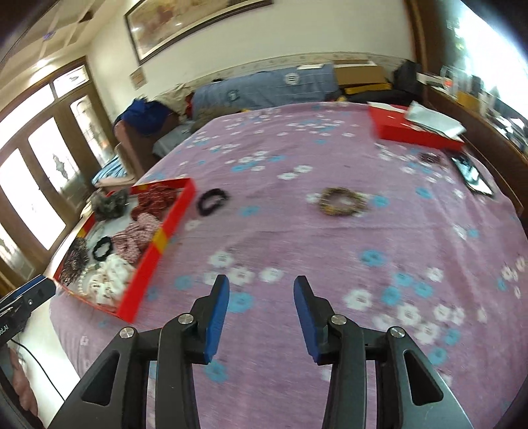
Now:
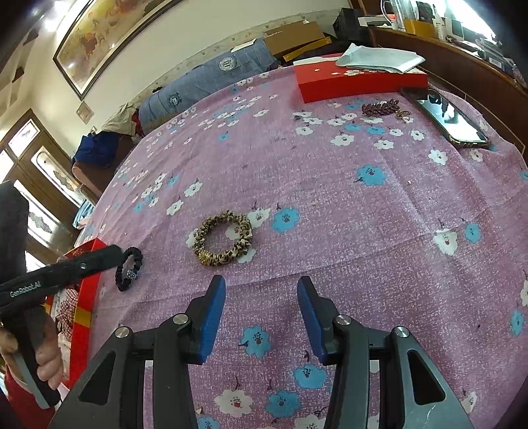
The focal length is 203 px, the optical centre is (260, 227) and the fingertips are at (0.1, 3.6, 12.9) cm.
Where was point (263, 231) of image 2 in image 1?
[370, 204]
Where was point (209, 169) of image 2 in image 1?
[315, 159]
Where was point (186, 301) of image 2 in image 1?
[318, 232]
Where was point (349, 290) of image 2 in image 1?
[416, 239]
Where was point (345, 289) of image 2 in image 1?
[414, 238]
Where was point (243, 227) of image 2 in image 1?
[359, 198]
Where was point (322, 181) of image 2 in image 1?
[399, 188]
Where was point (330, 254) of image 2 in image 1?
[406, 222]
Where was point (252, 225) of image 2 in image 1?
[363, 199]
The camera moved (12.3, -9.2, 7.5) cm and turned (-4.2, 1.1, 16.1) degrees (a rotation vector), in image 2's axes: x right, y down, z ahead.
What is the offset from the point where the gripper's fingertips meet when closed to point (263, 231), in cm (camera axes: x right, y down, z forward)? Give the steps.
Same point in image 1: (370, 204)
Lens distortion: too large to triangulate
Depth ~ 17.0 cm
Right of the camera = (x - centre x) * depth / focal length = (263 - 260) * 17.0 / 203 = 0.3 cm
Down from the camera = (y - centre y) * depth / focal length = (231 - 227) * 17.0 / 203 = 0.3 cm
Offset = (right, down, depth) - fingertips = (0.3, 0.3, 17.0) - (0.1, 3.6, 12.9) = (0.2, -3.3, 4.1) cm
Between the fingers? no
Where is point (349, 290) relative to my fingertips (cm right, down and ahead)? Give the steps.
Same point in image 1: (416, 239)
Lens distortion: too large to triangulate
Depth ~ 11.7 cm
Right of the camera ~ 5.7 cm
Down from the camera ~ 4.0 cm
Offset = (right, down, depth) - fingertips = (5.7, 4.0, 11.7) - (0.1, 3.6, 12.9) = (5.6, 0.4, -1.2) cm
Between the fingers? no
